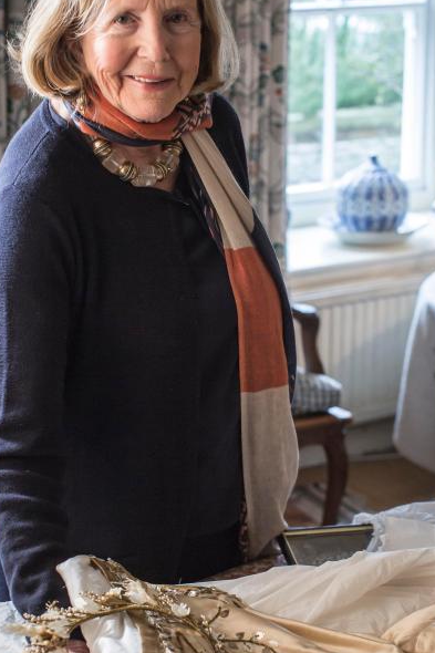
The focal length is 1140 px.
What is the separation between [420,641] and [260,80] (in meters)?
2.46

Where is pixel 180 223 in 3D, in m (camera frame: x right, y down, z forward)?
(-0.04, -0.12, 1.36)

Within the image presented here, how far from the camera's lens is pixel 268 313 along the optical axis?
1395 millimetres

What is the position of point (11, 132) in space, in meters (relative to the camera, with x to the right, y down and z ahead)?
(-0.55, -0.52, 3.03)

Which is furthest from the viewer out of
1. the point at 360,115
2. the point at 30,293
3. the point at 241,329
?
the point at 360,115

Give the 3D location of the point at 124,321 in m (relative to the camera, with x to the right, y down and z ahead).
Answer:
(-0.10, -0.01, 1.26)

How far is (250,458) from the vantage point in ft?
4.65

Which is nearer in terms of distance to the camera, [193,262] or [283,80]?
[193,262]

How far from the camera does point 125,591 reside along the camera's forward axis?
3.48 ft

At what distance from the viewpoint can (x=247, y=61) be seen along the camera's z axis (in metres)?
3.32

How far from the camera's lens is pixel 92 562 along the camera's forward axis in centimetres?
110

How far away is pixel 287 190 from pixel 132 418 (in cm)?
274

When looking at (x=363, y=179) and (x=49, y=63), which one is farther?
(x=363, y=179)

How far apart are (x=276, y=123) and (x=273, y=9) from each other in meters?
0.33

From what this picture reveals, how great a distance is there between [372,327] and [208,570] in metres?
2.52

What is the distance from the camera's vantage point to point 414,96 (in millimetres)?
4280

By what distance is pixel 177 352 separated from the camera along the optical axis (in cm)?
128

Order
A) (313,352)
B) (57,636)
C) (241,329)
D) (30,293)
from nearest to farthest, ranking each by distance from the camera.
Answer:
(57,636) < (30,293) < (241,329) < (313,352)

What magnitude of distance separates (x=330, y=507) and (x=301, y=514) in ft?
1.05

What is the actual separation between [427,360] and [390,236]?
2.24ft

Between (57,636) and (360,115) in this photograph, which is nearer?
(57,636)

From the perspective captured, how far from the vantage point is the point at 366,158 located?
4.17m

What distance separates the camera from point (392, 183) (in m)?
3.80
